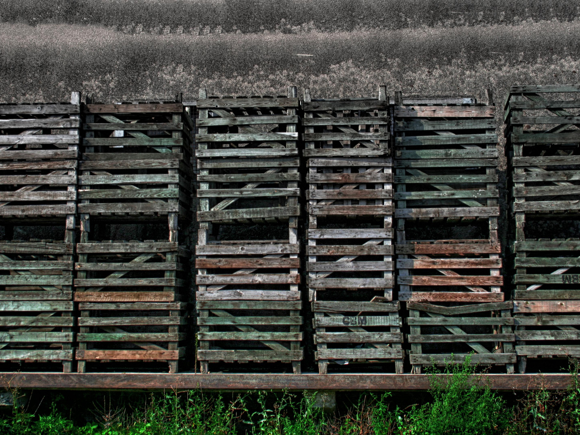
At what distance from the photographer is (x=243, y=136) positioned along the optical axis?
7.44 m

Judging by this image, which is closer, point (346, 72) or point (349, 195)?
point (349, 195)

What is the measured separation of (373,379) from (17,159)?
19.6 feet

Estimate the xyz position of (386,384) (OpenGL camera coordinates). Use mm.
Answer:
(1293, -2233, -6771)

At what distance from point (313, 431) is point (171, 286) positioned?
9.13 feet

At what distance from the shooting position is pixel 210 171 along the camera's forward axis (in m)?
7.49

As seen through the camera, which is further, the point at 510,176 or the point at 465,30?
the point at 465,30

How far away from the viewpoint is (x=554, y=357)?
23.0 ft

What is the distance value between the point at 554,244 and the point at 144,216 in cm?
594

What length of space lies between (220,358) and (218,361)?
0.27 ft

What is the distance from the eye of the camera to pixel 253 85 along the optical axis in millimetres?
9083

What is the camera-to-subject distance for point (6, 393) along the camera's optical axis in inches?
284

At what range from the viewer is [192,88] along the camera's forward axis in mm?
9141

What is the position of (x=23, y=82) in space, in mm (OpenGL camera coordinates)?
(-4843, 2454, -9360)

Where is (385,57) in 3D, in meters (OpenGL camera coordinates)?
(1.72, 2.88, -9.14)

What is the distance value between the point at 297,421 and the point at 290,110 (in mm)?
4334

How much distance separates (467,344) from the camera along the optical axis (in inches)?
285

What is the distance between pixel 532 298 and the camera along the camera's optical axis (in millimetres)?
7086

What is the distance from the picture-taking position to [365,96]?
8908 mm

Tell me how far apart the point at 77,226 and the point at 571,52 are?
348 inches

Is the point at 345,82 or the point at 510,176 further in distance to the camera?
the point at 345,82
